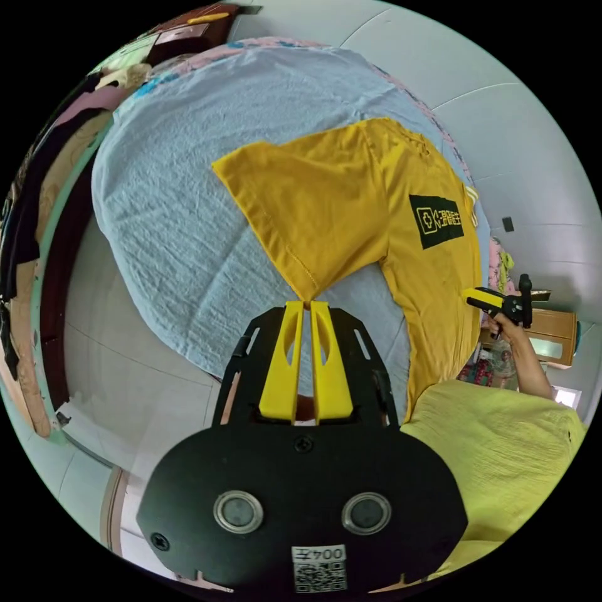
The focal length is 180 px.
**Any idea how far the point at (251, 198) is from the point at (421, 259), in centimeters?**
34.5 cm

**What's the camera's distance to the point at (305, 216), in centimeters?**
21.7 cm

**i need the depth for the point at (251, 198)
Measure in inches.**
7.3 in

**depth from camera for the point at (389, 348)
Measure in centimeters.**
30.5 cm

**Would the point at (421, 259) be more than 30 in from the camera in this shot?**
No

